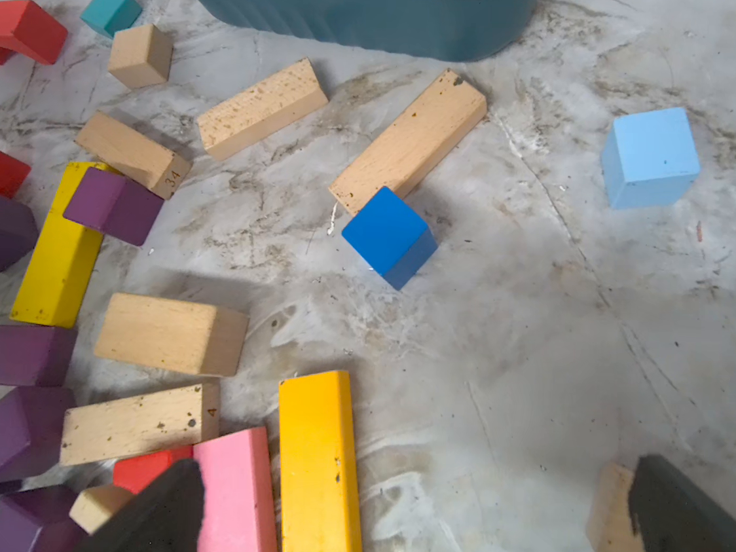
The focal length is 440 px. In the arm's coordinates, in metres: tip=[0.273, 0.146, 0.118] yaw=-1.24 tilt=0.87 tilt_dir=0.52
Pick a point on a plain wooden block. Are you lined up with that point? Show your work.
Plain wooden block: at (609, 513)
Where the gripper would land if lowered straight down: (472, 453)
Offset right in the image ≈ 0.048 m
Offset up in the image ≈ -0.014 m
Image right, in the arm's axes = (cos(yaw), sin(yaw)) = (cos(-1.24), sin(-1.24)) = (0.325, -0.946)
Image up, in the arm's axes = (-sin(yaw), cos(yaw)) = (0.946, 0.325)
Move = offset right × image right + offset up × image up = 0.048 × (0.325, -0.946) + (-0.014) × (0.946, 0.325) = (0.002, -0.050) m
Target = tip + move = (0.273, 0.146) + (0.002, -0.050) = (0.275, 0.096) m
Distance to move = √(0.002² + (-0.050)²) = 0.050 m
Lined up (within 0.02 m)? 0.050 ≥ 0.02, so no
